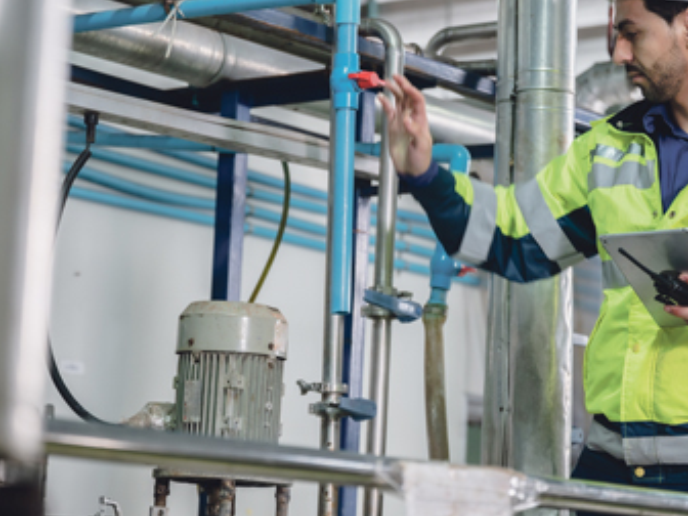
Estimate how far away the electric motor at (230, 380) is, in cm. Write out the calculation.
Edges: (230, 301), (230, 438)
True span: about 32.2 cm
Span in the image = 438 - 301 = 137 px
Focal length: about 1350 px
Depth = focal length * true span / span in the image = 1350 * 32.2 / 137 = 317.3 cm
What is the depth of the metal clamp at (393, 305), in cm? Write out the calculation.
Edges: (363, 298), (422, 314)
True span: about 14.8 cm
Span in the image = sqrt((422 - 363)^2 + (314 - 298)^2) = 61 px
Depth = focal length * true span / span in the image = 1350 * 14.8 / 61 = 327.5 cm
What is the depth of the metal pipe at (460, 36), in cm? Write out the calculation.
Edges: (424, 49), (497, 23)
True span: about 27.7 cm
Span in the image = sqrt((497 - 424)^2 + (49 - 23)^2) = 77 px
Depth = focal length * true span / span in the image = 1350 * 27.7 / 77 = 485.6 cm
